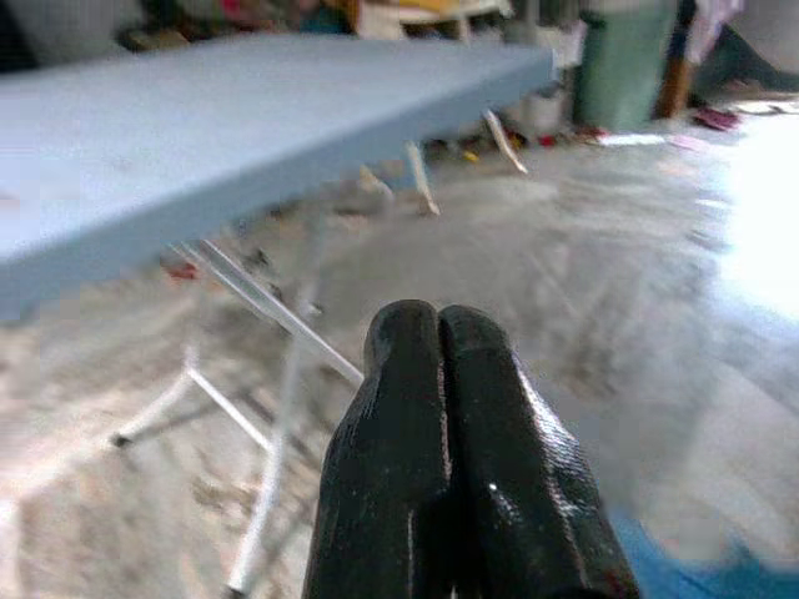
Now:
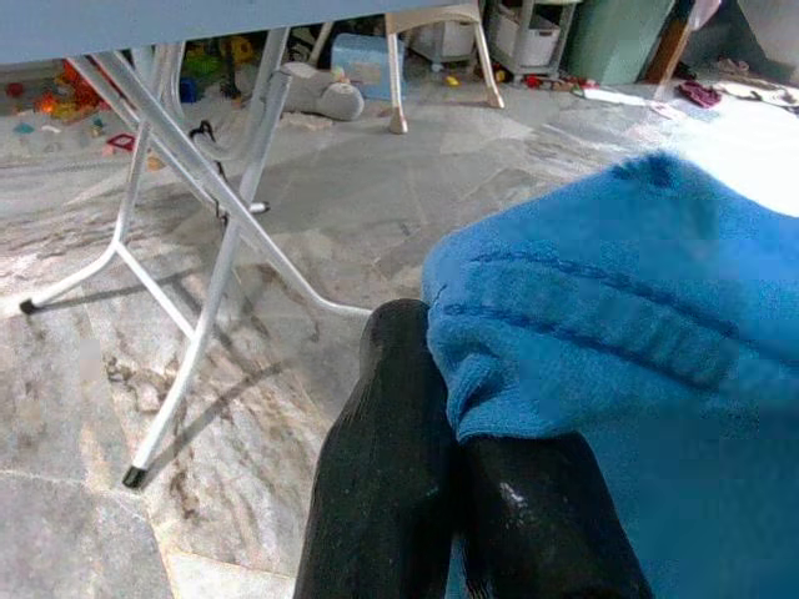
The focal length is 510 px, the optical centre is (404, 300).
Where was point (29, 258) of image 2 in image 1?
[114, 393]
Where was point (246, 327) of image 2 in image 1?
[317, 429]
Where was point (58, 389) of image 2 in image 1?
[153, 519]
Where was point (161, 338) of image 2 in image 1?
[240, 454]
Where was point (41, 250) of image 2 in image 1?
[124, 383]
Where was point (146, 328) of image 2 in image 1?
[225, 446]
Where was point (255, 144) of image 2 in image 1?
[305, 264]
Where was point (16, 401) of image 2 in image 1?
[118, 535]
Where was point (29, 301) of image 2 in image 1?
[118, 434]
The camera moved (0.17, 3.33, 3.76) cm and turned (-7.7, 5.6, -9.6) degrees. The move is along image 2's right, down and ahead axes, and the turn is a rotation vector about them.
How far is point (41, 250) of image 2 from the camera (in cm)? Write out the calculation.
In image 1: (124, 383)
Lens distortion: small
Corrected for the turn = (124, 383) rotated by (7.7, -5.6, 9.6) degrees = (53, 262)
Disparity in x = 53 - 41 = 12 px
Pixels from centre = 53 - 404 = -351 px
Depth = (focal length · move right - pixels from centre · move ahead) / disparity = (510 · 0.17 - (-351) · 3.76) / 12 = (86.7 - (-1319.76)) / 12 = 1406.46 / 12 = 117.2 cm
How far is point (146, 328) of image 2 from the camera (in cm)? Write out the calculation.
In image 1: (225, 446)
Lens distortion: small
Corrected for the turn = (225, 446) rotated by (7.7, -5.6, 9.6) degrees = (156, 343)
Disparity in y = 343 - 328 = 15 px
Pixels from centre = 343 - 300 = 43 px
Depth = (focal length · move down - pixels from centre · move ahead) / disparity = (510 · 3.33 - 43 · 3.76) / 15 = (1698.3 - 161.68) / 15 = 1536.62 / 15 = 102.4 cm
